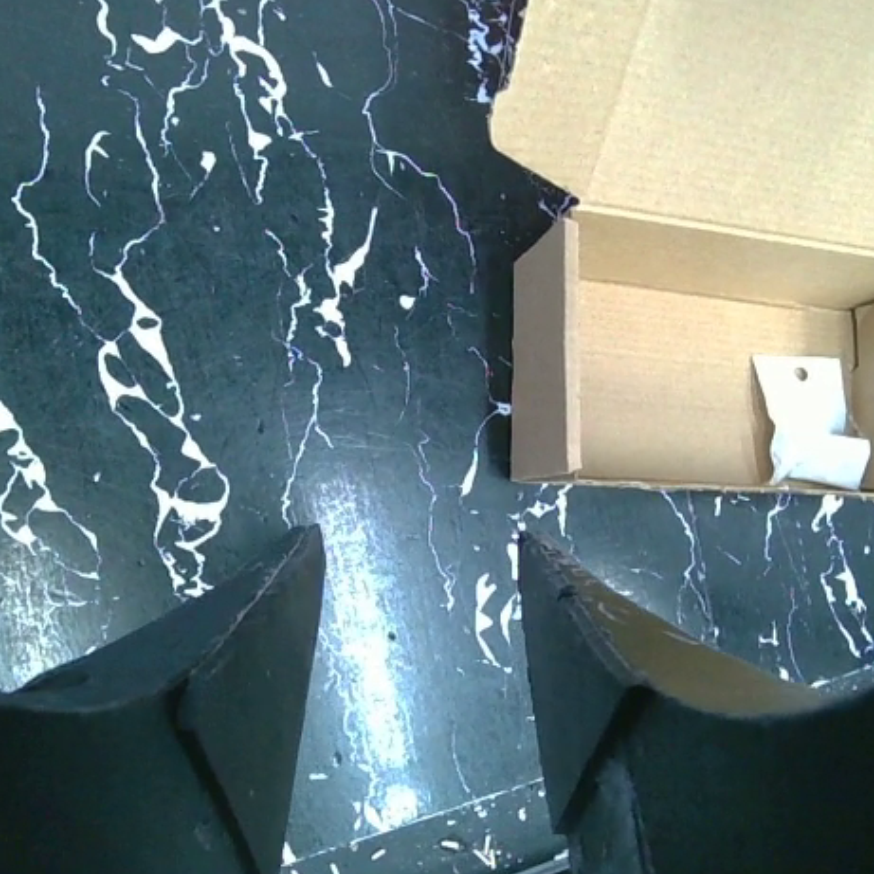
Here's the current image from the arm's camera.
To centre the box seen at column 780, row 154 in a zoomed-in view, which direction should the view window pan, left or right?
right
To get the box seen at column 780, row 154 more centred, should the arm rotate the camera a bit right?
yes
